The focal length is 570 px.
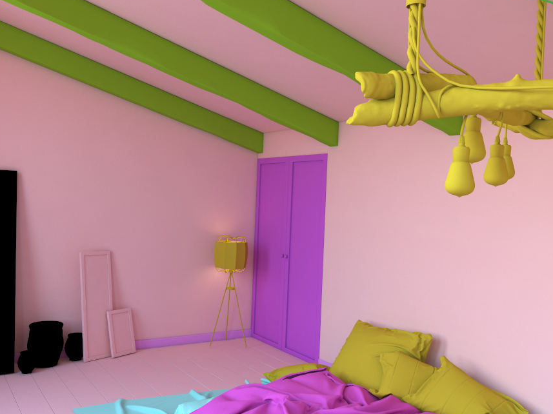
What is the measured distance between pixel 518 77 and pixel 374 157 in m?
4.28

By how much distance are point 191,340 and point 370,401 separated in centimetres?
357

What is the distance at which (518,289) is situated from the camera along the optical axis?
4598 mm

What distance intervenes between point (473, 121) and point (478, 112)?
0.26m

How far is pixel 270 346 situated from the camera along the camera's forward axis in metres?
7.78

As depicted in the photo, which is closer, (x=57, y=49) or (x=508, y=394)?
(x=508, y=394)

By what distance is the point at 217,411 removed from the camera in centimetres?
437

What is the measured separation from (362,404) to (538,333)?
149 centimetres

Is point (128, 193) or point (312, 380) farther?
point (128, 193)

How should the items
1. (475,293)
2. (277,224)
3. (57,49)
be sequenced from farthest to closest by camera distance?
(277,224)
(57,49)
(475,293)

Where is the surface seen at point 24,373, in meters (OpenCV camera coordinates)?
(-2.72, 1.80, 6.26)

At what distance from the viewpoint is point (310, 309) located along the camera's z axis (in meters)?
7.08

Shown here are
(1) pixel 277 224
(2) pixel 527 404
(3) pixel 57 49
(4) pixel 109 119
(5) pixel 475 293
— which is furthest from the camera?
(1) pixel 277 224

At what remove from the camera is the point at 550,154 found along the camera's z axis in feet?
14.4

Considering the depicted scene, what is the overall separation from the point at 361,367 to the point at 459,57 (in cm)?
287

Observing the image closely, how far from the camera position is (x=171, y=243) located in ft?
25.0

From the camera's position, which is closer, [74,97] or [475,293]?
[475,293]

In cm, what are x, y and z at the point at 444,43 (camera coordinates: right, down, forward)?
(122, -119, 412)

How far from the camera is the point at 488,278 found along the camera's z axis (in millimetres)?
4849

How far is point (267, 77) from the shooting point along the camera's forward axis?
5836mm

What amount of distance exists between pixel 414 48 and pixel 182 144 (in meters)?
5.92

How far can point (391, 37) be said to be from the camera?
14.0ft

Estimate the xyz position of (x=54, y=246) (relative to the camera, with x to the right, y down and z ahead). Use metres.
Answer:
(-2.63, 0.47, 6.85)
